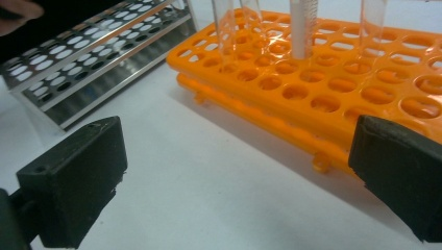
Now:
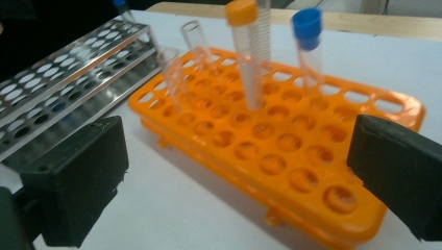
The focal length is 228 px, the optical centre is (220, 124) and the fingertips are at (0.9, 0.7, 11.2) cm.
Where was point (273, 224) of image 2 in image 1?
[321, 169]
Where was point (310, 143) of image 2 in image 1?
[364, 84]
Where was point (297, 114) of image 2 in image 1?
[349, 60]
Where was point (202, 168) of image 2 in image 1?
[242, 120]
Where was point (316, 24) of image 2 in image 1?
out of view
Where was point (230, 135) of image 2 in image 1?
[277, 80]
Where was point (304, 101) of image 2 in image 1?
[358, 50]
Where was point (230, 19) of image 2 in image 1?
out of view
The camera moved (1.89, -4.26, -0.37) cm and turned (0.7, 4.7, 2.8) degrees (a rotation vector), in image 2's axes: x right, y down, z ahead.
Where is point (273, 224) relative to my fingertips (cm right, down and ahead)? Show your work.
In image 1: (321, 169)
Lens distortion: small
Corrected for the turn = (321, 169) rotated by (-0.7, -4.7, -2.8) degrees = (302, 166)
Shift in y = 166 - 224 = -58 px
Pixels from centre = 166 - 124 = 42 px
Depth = (focal length * move down - pixels from centre * move ahead) / shift = (228 * (-4.26) - 42 * (-0.37)) / (-58) = (-971.28 - (-15.54)) / (-58) = -955.74 / (-58) = 16.5 cm
Right of the camera = (x - centre x) * depth / focal length = (273 - 220) * 16.5 / 228 = 3.8 cm
Down from the camera = (y - centre y) * depth / focal length = (224 - 124) * 16.5 / 228 = 7.2 cm
Offset = (right, down, depth) - fingertips = (3.8, 7.2, 16.5) - (0.9, 0.7, 11.2) = (2.9, 6.5, 5.3) cm
Between the fingers? no
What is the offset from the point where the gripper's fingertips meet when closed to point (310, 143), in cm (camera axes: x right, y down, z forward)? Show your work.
In image 1: (364, 84)
Lens distortion: small
Corrected for the turn = (364, 84) rotated by (-0.7, -4.7, -2.8) degrees = (337, 82)
Shift in y = 82 - 143 = -61 px
Pixels from centre = 82 - 124 = -42 px
Depth = (focal length * move down - pixels from centre * move ahead) / shift = (228 * (-4.26) - (-42) * (-0.37)) / (-61) = (-971.28 - 15.54) / (-61) = -986.82 / (-61) = 16.2 cm
Right of the camera = (x - centre x) * depth / focal length = (310 - 220) * 16.2 / 228 = 6.4 cm
Down from the camera = (y - centre y) * depth / focal length = (143 - 124) * 16.2 / 228 = 1.4 cm
Offset = (right, down, depth) - fingertips = (6.4, 1.4, 16.2) - (0.9, 0.7, 11.2) = (5.5, 0.7, 5.0) cm
Between the fingers? no
